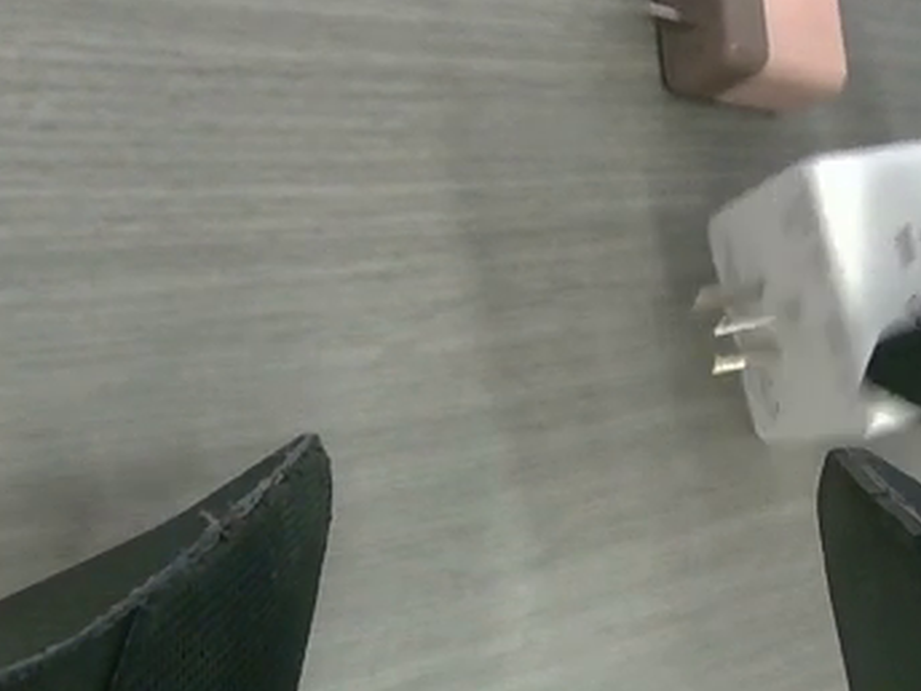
[request] Along the approach axis only, how far from the fingertips to the pink-brown plug (centimeters)? Answer in a sentence.
[reply] In the gripper's forward direction, the gap from the tips to the pink-brown plug measures 14.8 centimetres.
[request] Is the pointing axis of your fingers within 3 centimetres of the pink-brown plug?
[reply] Nope.
